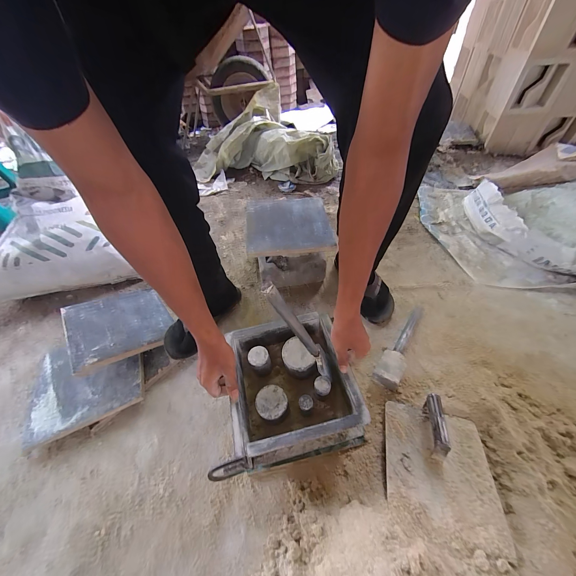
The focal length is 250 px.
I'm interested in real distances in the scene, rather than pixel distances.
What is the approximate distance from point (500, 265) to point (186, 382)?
3.335 feet

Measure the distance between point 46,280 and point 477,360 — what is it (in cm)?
121.6

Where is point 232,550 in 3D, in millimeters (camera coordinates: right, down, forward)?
(-96, 451, 426)

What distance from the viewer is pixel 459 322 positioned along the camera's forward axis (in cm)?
68.1

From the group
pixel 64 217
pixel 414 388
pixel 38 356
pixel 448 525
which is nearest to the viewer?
pixel 448 525

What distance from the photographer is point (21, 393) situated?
2.081 feet

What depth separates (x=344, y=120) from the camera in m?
0.445

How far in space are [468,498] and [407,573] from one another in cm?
16.2

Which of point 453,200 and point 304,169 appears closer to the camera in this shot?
point 453,200

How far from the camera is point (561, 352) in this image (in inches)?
23.56

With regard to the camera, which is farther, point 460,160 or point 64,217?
point 460,160

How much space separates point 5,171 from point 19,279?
784mm

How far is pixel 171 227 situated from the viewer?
0.358 m

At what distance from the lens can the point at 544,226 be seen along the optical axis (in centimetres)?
79.3

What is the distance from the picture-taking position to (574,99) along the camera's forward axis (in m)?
1.073

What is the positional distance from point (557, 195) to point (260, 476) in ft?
4.130

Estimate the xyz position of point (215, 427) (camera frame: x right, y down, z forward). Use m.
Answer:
(-0.162, 0.310, 0.554)

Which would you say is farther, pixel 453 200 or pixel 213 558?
pixel 453 200

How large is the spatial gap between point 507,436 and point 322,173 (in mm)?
1128

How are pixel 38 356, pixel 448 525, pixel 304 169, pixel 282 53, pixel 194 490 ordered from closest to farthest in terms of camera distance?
pixel 448 525
pixel 194 490
pixel 38 356
pixel 304 169
pixel 282 53

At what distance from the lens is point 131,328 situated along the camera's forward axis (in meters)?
0.677

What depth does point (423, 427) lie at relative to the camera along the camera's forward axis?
1.618 feet

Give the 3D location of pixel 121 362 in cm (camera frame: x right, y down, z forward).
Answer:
(-42.4, 19.0, 63.4)
